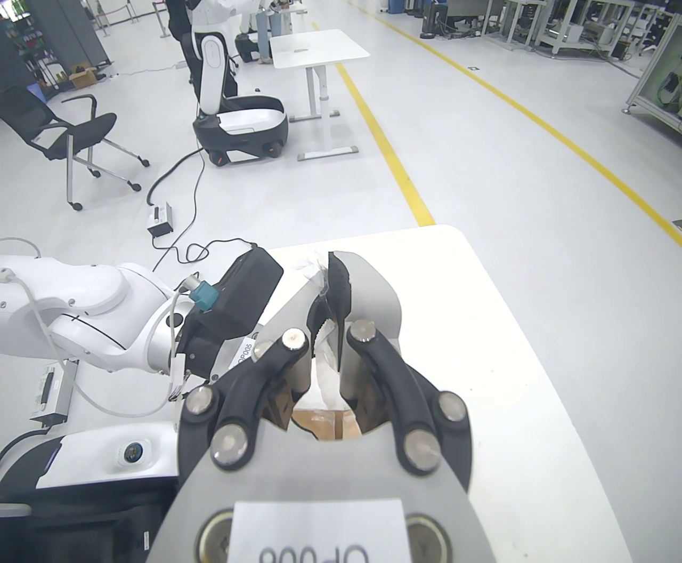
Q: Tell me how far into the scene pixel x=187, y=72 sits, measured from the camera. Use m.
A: 3.313 meters
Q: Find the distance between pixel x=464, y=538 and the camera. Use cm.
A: 4.3 centimeters
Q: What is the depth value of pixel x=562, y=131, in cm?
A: 190.9 centimeters
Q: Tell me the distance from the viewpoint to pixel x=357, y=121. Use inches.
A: 83.2 inches
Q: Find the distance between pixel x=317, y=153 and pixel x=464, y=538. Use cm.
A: 201.6 centimeters
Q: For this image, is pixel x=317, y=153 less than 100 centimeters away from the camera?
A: no
